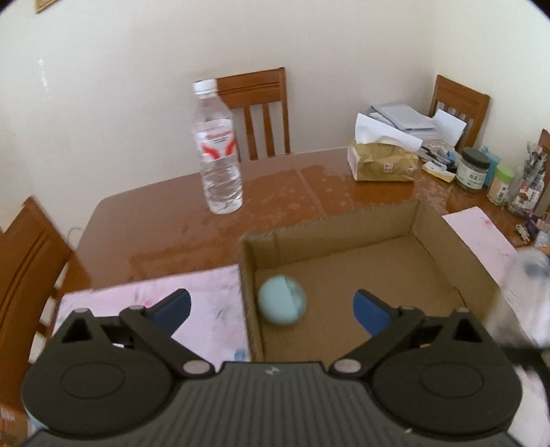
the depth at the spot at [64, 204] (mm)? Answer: ~1088 millimetres.
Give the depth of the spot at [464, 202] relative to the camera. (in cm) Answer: ~41 centimetres.
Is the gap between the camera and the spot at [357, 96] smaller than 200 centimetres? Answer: Yes.
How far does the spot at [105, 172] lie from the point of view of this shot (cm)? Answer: ~107 centimetres.
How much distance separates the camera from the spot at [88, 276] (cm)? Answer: ~35 centimetres.
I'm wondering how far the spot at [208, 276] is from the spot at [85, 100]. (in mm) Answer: ~1119 millimetres.
